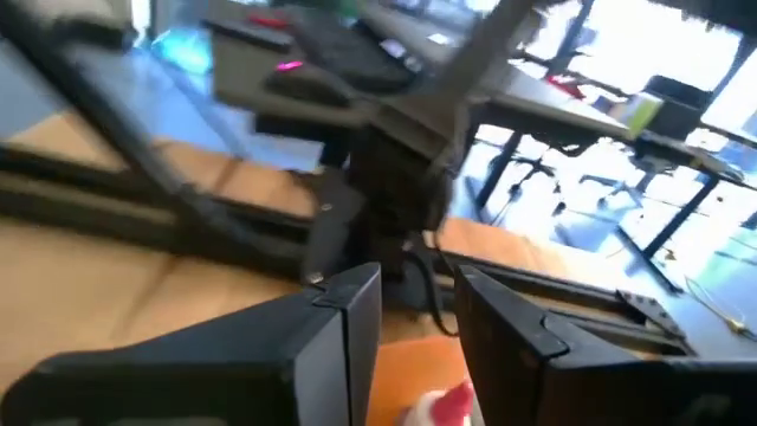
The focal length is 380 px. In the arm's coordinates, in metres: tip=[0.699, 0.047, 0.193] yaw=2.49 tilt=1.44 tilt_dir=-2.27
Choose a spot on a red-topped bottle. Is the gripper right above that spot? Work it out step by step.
Red-topped bottle: pixel (444, 408)
Where the gripper would land: below the picture
Offset right in the picture ≈ 0.040 m
Offset up in the picture ≈ 0.019 m
Picture right, in the arm's axes = (cos(yaw), sin(yaw)) = (cos(2.49), sin(2.49)) = (-0.795, 0.606)
Picture up, in the arm's axes = (-sin(yaw), cos(yaw)) = (-0.606, -0.795)
Move = offset right × picture right + offset up × picture up = 0.040 × (-0.795, 0.606) + 0.019 × (-0.606, -0.795) = (-0.043, 0.009) m
Goal = tip + move = (0.699, 0.047) + (-0.043, 0.009) = (0.656, 0.056) m
Length of the move = √((-0.043)² + 0.009²) = 0.044 m
Lined up (within 0.02 m)? 0.044 ≥ 0.02, so no
